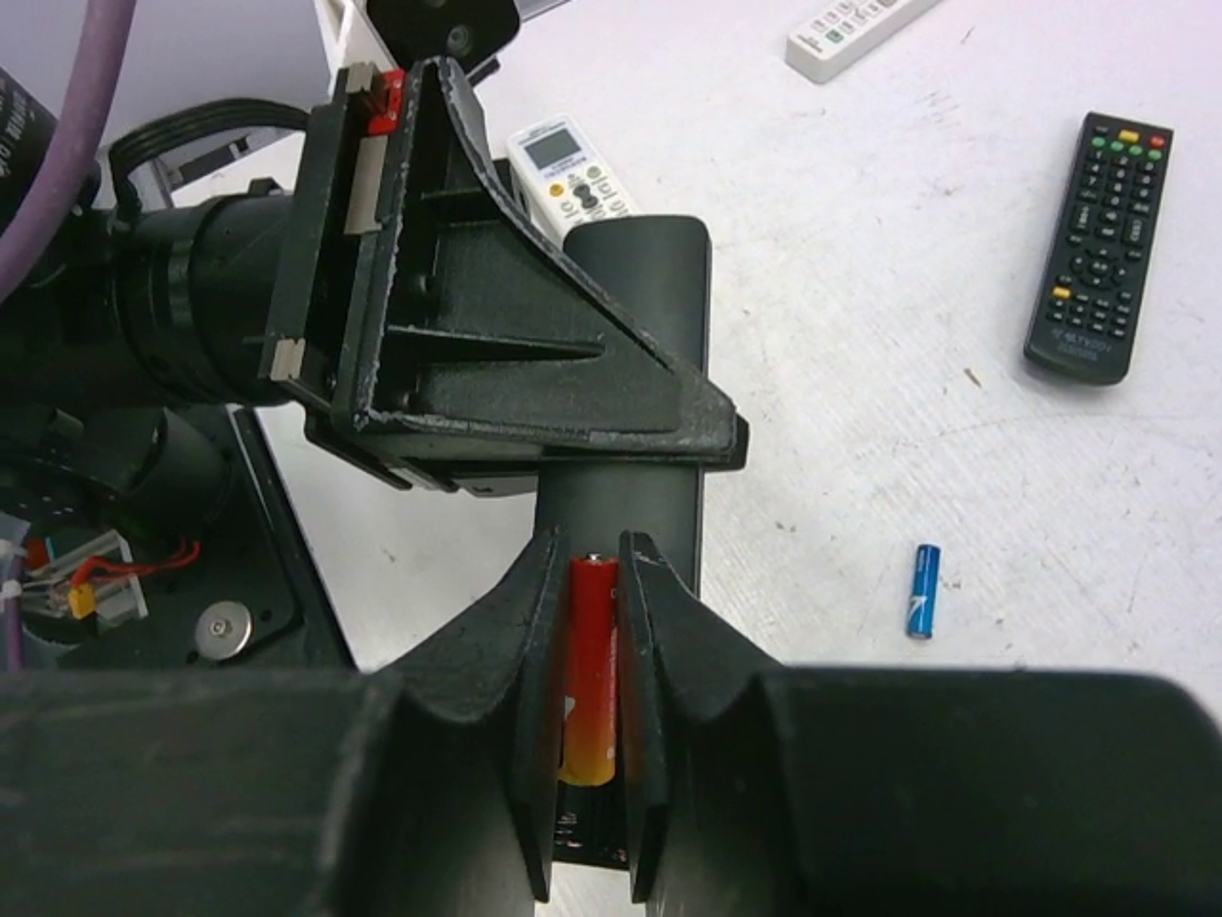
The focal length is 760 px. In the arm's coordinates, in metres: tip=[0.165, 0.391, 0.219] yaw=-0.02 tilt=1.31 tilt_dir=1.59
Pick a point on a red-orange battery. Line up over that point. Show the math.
Red-orange battery: at (590, 667)
Going straight down, the gripper lands at: (592, 550)
Error right in the picture ~ 0.000 m
Error up in the picture ~ -0.023 m
Picture right, in the arm's axes = (cos(yaw), sin(yaw)) = (cos(-0.02), sin(-0.02)) = (1.000, -0.020)
Picture up, in the arm's axes = (-sin(yaw), cos(yaw)) = (0.020, 1.000)
Move = error right * picture right + error up * picture up = 0.000 * (1.000, -0.020) + (-0.023) * (0.020, 1.000) = (0.000, -0.023) m
New position = tip + move = (0.165, 0.391) + (0.000, -0.023) = (0.165, 0.368) m
Distance to move = sqrt(0.000**2 + (-0.023)**2) = 0.023 m
Lined up to begin with (within 0.02 m)? 0.023 >= 0.02, so no
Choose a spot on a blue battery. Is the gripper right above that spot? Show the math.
Blue battery: at (923, 591)
Going straight down, the gripper lands at: (592, 550)
Error right in the picture ~ 0.125 m
Error up in the picture ~ 0.045 m, after correcting for the viewing angle (in raw pixels, the point is below the landing spot)
Picture right, in the arm's axes = (cos(yaw), sin(yaw)) = (cos(-0.02), sin(-0.02)) = (1.000, -0.020)
Picture up, in the arm's axes = (-sin(yaw), cos(yaw)) = (0.020, 1.000)
Move = error right * picture right + error up * picture up = 0.125 * (1.000, -0.020) + 0.045 * (0.020, 1.000) = (0.126, 0.042) m
New position = tip + move = (0.165, 0.391) + (0.126, 0.042) = (0.291, 0.433) m
Distance to move = sqrt(0.126**2 + 0.042**2) = 0.133 m
Lined up (within 0.02 m)? 0.133 >= 0.02, so no
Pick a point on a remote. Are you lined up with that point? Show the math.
Remote: at (659, 272)
Going straight down, the gripper lands at: (592, 550)
Error right in the picture ~ 0.015 m
Error up in the picture ~ 0.072 m
Picture right, in the arm's axes = (cos(yaw), sin(yaw)) = (cos(-0.02), sin(-0.02)) = (1.000, -0.020)
Picture up, in the arm's axes = (-sin(yaw), cos(yaw)) = (0.020, 1.000)
Move = error right * picture right + error up * picture up = 0.015 * (1.000, -0.020) + 0.072 * (0.020, 1.000) = (0.016, 0.072) m
New position = tip + move = (0.165, 0.391) + (0.016, 0.072) = (0.181, 0.463) m
Distance to move = sqrt(0.016**2 + 0.072**2) = 0.074 m
Lined up (within 0.02 m)? 0.074 >= 0.02, so no
